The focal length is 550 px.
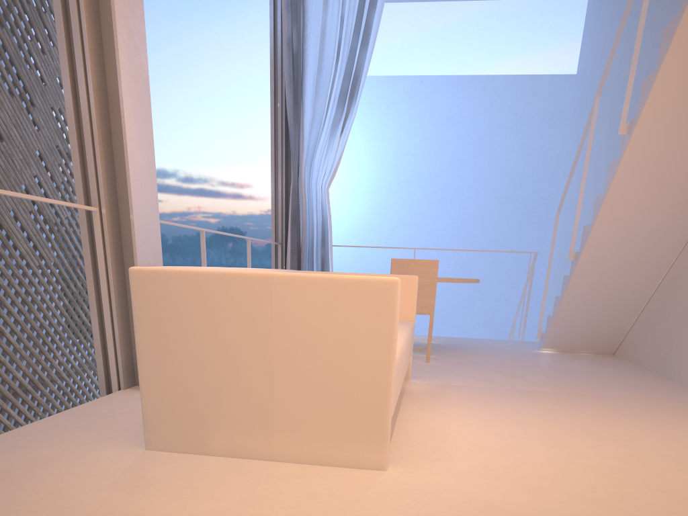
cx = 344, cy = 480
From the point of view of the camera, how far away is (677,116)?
1675mm

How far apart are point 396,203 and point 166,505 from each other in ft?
29.4

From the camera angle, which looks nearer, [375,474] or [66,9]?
[375,474]

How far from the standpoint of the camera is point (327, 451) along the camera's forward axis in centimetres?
106

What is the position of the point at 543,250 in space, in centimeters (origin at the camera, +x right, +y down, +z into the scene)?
(308, -355, 853)

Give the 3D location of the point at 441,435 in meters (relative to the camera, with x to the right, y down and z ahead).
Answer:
(0.23, -0.11, 1.31)

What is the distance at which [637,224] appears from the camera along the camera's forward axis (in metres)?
2.07

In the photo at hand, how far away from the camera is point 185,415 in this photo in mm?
1085

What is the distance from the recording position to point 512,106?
7.96 m

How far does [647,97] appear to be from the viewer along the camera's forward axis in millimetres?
1639

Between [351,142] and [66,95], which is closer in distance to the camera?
[66,95]

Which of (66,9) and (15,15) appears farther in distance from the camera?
(15,15)

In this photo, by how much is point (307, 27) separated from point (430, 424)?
2.65 metres

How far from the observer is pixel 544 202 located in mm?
8307

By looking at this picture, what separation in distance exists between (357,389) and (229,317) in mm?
265

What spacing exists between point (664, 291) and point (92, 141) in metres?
2.16

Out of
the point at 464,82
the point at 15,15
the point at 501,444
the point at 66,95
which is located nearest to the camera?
the point at 501,444

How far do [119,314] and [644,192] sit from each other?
181cm

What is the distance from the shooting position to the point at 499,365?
237cm

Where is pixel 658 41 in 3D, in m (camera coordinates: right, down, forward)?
(1.49, -2.08, 2.62)

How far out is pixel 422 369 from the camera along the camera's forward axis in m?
2.18

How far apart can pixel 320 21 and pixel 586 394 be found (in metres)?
2.47

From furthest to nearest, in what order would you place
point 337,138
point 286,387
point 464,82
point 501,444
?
point 464,82
point 337,138
point 501,444
point 286,387
